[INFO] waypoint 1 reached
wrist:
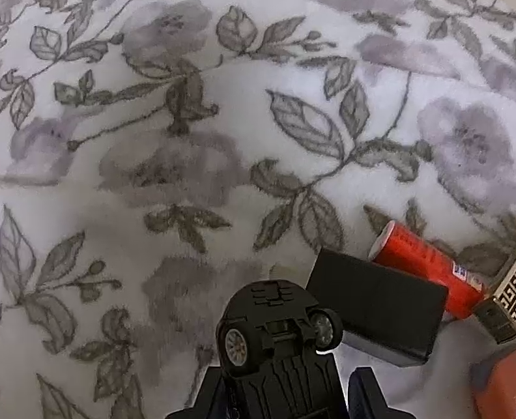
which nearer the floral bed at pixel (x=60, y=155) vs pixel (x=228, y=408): pixel (x=228, y=408)
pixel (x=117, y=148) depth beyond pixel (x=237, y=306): 11 cm
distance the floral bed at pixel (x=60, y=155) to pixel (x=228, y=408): 18 cm
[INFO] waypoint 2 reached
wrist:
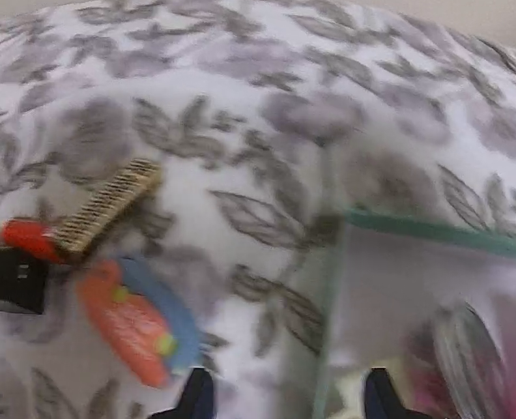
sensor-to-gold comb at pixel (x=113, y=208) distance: 21 cm
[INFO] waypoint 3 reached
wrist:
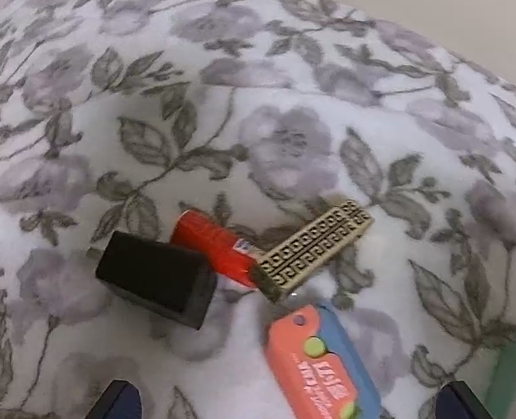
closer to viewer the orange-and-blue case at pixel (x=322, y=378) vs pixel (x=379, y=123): the orange-and-blue case at pixel (x=322, y=378)
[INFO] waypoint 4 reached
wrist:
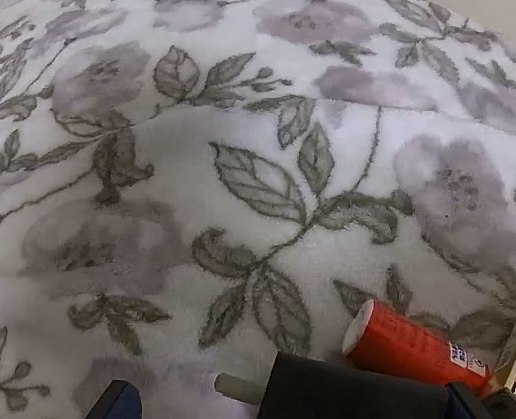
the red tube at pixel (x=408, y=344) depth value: 12 cm
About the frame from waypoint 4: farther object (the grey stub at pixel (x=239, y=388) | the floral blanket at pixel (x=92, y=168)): the floral blanket
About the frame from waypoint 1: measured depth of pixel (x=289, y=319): 10 cm
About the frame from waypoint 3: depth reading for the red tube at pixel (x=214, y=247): 20 cm
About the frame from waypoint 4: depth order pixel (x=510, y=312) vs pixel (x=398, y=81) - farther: pixel (x=398, y=81)
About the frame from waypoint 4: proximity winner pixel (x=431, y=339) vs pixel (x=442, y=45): pixel (x=431, y=339)
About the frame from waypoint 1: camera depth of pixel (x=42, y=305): 18 cm
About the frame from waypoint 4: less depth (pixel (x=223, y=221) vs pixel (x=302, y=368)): pixel (x=302, y=368)
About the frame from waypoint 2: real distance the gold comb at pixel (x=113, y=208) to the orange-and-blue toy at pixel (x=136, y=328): 7 cm
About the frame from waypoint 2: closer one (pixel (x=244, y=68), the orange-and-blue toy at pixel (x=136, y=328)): the orange-and-blue toy at pixel (x=136, y=328)
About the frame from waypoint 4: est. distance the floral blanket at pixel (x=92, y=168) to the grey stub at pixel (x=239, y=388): 12 cm
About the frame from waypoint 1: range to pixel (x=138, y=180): 20 cm
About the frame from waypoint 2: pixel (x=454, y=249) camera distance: 22 cm
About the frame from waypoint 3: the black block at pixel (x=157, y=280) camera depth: 18 cm
